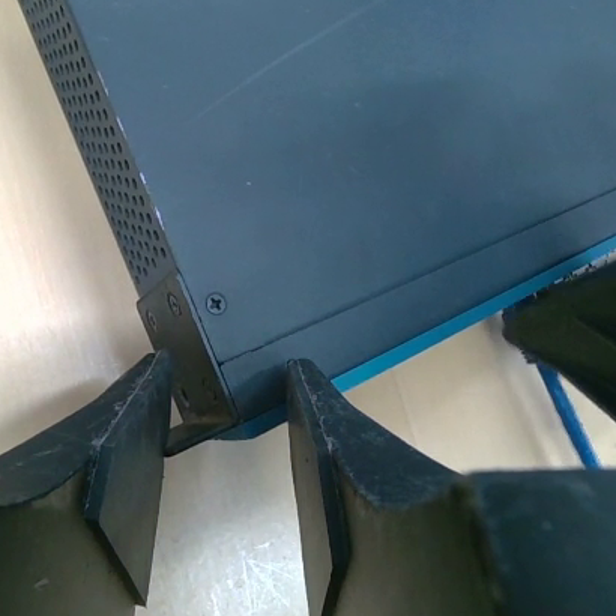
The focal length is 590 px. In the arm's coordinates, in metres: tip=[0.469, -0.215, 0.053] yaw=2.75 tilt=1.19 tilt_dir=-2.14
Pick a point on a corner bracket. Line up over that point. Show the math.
Corner bracket: at (182, 334)
Going straight down, the gripper lands at: (230, 368)
Offset right in the picture ≈ -0.011 m
Offset up in the picture ≈ 0.008 m
Picture right, in the arm's axes = (cos(yaw), sin(yaw)) = (cos(2.75), sin(2.75)) = (-0.924, 0.382)
Picture up, in the arm's axes = (-sin(yaw), cos(yaw)) = (-0.382, -0.924)
Move = offset right × picture right + offset up × picture up = -0.011 × (-0.924, 0.382) + 0.008 × (-0.382, -0.924) = (0.007, -0.012) m
Goal = tip + move = (0.469, -0.215) + (0.007, -0.012) = (0.476, -0.227) m
Distance to move = √(0.007² + (-0.012)²) = 0.014 m
Lined up already (within 0.02 m)? 0.014 < 0.02, so yes
